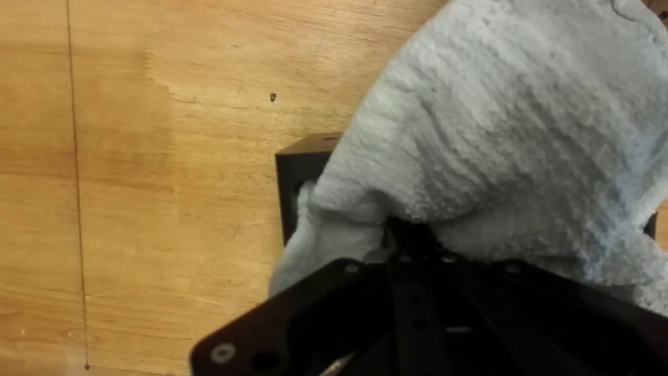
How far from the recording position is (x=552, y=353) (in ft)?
0.25

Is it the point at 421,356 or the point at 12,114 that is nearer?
the point at 421,356

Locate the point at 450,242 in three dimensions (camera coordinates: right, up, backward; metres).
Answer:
(0.041, -0.019, -0.138)

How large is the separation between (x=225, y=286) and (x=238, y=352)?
21.9cm

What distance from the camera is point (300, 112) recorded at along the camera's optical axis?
10.41 inches

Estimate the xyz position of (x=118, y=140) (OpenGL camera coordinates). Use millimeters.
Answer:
(-156, 36, -275)

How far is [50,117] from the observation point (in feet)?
0.90

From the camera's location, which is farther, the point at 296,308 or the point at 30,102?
the point at 30,102

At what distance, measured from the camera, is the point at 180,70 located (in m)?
0.26

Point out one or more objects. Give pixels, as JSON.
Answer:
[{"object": "white cloth", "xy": [496, 131]}]

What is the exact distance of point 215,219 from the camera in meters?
0.28

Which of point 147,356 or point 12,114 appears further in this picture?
point 147,356

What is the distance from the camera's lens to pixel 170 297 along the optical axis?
11.64 inches

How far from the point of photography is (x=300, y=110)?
0.26m

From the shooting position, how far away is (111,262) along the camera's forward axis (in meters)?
0.29

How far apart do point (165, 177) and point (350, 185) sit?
0.19 m

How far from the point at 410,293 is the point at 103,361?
1.032ft

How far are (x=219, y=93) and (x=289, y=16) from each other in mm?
70
